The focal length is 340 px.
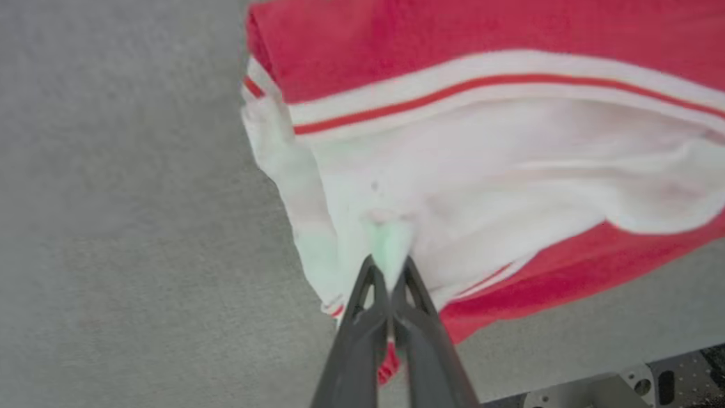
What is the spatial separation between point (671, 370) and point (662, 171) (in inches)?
20.59

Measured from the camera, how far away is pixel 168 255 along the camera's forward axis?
174mm

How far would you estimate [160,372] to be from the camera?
19.6 cm

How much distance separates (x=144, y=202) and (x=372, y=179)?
0.116m

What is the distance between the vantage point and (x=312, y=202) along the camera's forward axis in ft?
0.460

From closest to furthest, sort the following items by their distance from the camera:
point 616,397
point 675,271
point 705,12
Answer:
point 705,12
point 675,271
point 616,397

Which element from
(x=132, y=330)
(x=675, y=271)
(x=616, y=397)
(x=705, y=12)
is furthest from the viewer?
(x=616, y=397)

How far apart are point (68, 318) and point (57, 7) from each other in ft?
0.524

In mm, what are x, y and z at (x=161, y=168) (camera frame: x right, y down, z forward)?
(-92, -17, 164)

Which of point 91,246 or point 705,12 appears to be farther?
point 91,246

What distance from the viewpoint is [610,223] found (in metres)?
0.133

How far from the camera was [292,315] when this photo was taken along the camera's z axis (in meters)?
0.174

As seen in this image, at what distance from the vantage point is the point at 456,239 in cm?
13.5

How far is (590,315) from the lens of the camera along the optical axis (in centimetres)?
15.9

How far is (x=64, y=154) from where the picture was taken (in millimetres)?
173

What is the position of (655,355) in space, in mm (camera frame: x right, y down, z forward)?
(156, 81, 163)

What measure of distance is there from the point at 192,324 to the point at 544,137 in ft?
0.619

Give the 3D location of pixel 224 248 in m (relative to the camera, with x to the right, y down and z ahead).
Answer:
(-0.065, 0.021, 0.167)

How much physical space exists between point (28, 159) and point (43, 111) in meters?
0.028

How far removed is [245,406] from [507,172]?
7.61 inches

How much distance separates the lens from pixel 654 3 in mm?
108

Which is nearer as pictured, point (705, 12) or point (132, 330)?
point (705, 12)

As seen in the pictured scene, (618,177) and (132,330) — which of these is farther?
(132,330)
